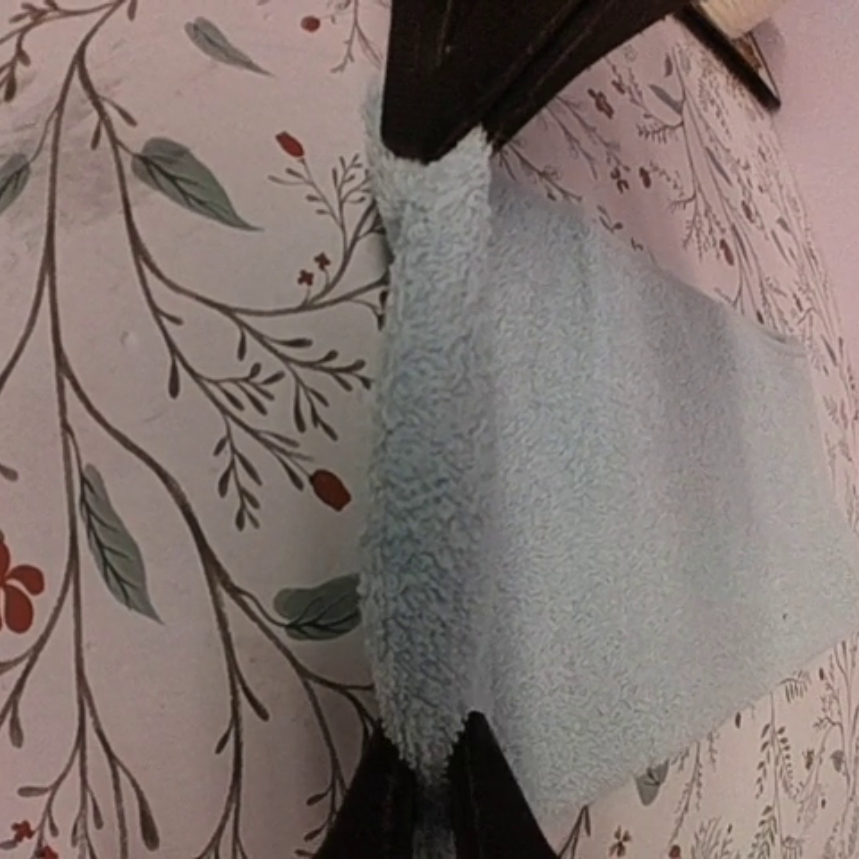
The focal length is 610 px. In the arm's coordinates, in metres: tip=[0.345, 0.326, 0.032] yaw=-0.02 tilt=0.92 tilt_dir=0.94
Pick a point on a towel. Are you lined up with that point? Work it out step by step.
Towel: pixel (611, 546)
Going straight down, the gripper lands at: (354, 713)
Offset right in the image ≈ 0.069 m
Offset up in the image ≈ 0.034 m
Image right, in the arm's axes = (cos(yaw), sin(yaw)) = (cos(-0.02), sin(-0.02)) = (1.000, -0.020)
Image up, in the arm's axes = (-sin(yaw), cos(yaw)) = (0.020, 1.000)
Move = offset right × image right + offset up × image up = 0.069 × (1.000, -0.020) + 0.034 × (0.020, 1.000) = (0.070, 0.033) m
Goal = tip + move = (0.345, 0.326) + (0.070, 0.033) = (0.415, 0.359) m
Length of the move = √(0.070² + 0.033²) = 0.077 m
Lined up (within 0.02 m)? 0.077 ≥ 0.02, so no
